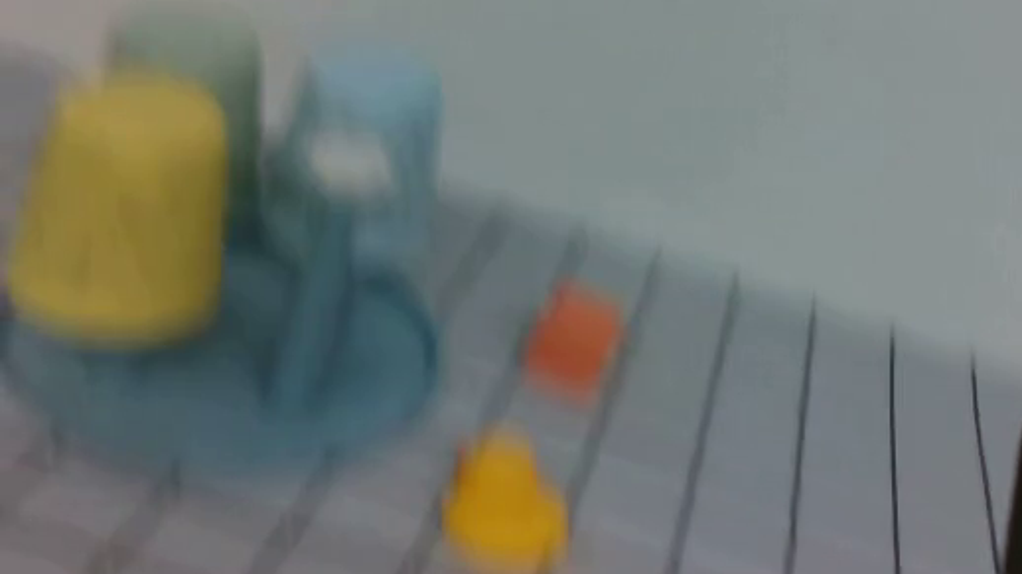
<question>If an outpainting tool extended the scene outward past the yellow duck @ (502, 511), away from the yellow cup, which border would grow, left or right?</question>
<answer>Right.</answer>
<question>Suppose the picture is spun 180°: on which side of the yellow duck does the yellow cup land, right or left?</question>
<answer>Right.</answer>
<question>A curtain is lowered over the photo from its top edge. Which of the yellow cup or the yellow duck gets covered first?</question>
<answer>The yellow cup.</answer>
